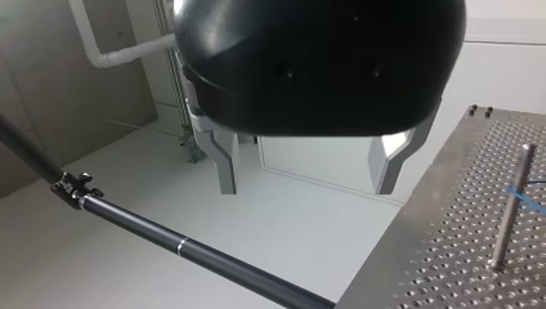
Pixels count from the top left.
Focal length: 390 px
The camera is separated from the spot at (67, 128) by 2.31 meters.
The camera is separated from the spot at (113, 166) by 2.24 meters.
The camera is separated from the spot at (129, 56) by 1.63 meters.
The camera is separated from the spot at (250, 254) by 1.47 meters.
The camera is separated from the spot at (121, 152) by 2.38 meters.
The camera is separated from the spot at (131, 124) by 2.63 meters.
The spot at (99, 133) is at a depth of 2.47 meters.
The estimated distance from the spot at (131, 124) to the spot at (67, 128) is 0.41 meters.
